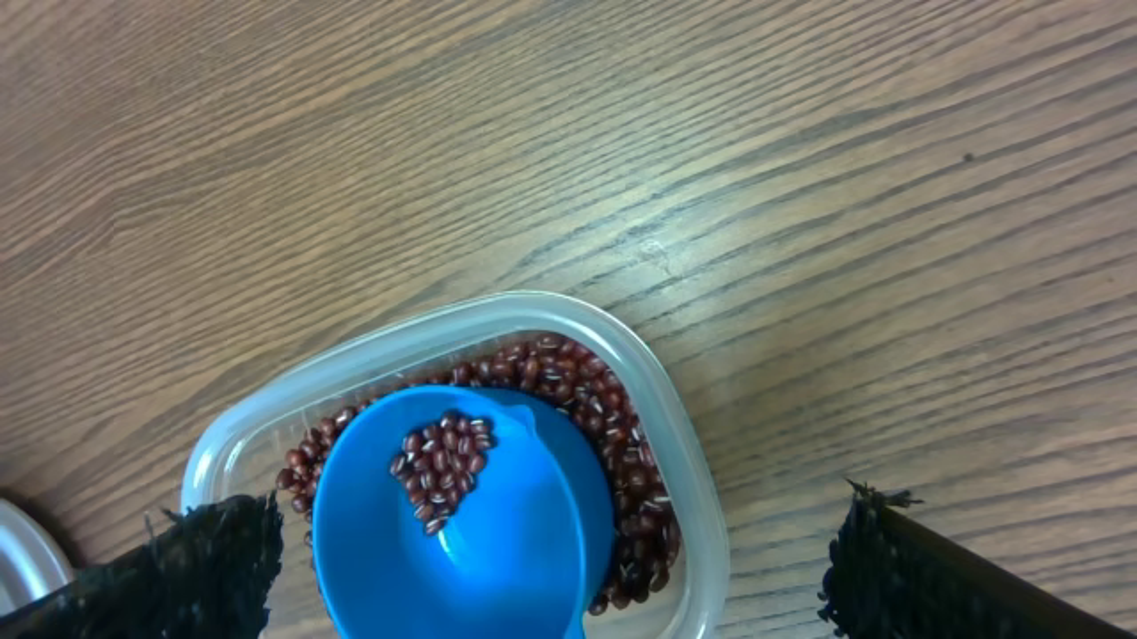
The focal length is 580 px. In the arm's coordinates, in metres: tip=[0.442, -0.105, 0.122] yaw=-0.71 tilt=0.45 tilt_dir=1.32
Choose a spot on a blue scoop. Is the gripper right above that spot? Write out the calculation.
Blue scoop: at (503, 577)
Where the gripper would land: (622, 423)
Offset right in the image: about -0.040 m
Offset up in the image: about -0.057 m
Image right, in the arm's axes = (cos(yaw), sin(yaw)) = (cos(-0.71), sin(-0.71)) = (0.758, -0.652)
Image up, in the arm's axes = (-sin(yaw), cos(yaw)) = (0.652, 0.758)
Move = offset right * image right + offset up * image up = -0.040 * (0.758, -0.652) + (-0.057) * (0.652, 0.758) = (-0.067, -0.017) m
Goal = tip + move = (0.442, -0.105) + (-0.067, -0.017) = (0.375, -0.122) m
Distance to move = sqrt((-0.067)^2 + (-0.017)^2) = 0.069 m
Lined up (within 0.02 m)? 0.069 >= 0.02, so no
